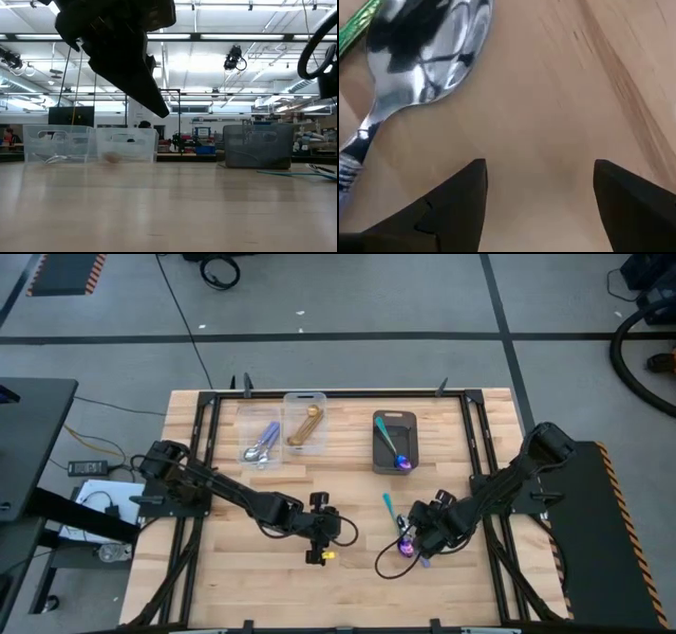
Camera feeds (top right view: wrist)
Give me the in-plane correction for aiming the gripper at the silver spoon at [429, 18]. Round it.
4 cm to the left, 5 cm up
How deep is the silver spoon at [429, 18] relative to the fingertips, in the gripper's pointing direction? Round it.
1 cm
